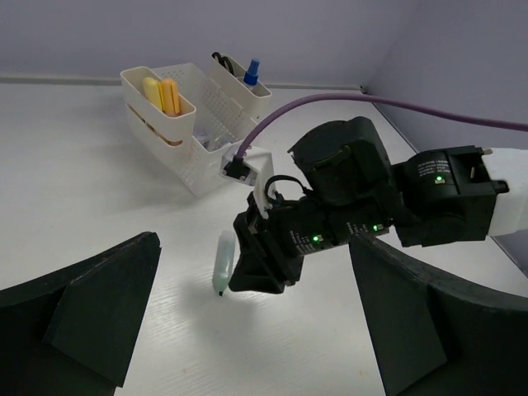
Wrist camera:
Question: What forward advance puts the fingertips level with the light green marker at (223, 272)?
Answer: 4.9 inches.

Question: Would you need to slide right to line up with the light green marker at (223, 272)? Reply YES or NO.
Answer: NO.

